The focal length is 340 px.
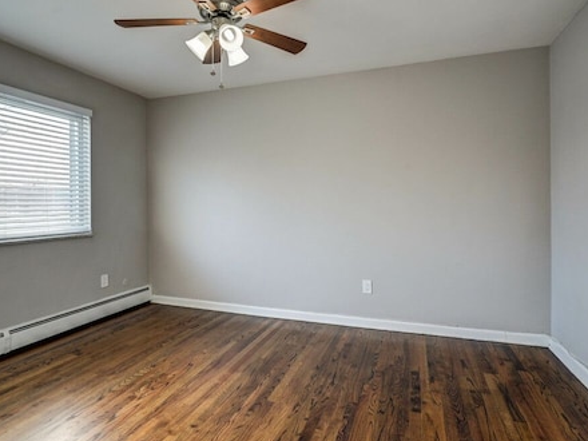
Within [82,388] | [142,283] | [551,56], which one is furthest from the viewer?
[142,283]

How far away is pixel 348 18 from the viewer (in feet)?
7.64

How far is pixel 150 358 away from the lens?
105 inches

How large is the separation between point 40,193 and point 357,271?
2990 mm

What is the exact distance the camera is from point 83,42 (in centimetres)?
262

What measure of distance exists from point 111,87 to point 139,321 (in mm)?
2496

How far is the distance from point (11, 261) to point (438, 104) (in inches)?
152

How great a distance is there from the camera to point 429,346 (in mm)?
2927

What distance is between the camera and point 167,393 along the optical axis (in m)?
2.18

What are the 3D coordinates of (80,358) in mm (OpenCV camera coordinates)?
(-1669, 1077, 2654)

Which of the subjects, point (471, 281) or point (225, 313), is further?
point (225, 313)

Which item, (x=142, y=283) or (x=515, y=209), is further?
(x=142, y=283)

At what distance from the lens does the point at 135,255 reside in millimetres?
3956

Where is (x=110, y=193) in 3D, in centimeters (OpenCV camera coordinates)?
(-198, -30, 360)

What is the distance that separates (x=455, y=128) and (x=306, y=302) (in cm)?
216

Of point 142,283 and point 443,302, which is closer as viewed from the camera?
point 443,302

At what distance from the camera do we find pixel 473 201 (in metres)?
3.02

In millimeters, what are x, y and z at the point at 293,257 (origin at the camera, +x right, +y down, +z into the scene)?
(-14, 379, 3575)

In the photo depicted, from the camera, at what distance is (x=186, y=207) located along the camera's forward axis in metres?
3.97

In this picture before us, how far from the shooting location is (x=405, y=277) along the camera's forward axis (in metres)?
3.23

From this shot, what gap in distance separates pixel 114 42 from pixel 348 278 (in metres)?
2.89

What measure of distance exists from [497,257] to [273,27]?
262 centimetres

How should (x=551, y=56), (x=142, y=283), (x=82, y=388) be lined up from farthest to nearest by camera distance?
(x=142, y=283), (x=551, y=56), (x=82, y=388)
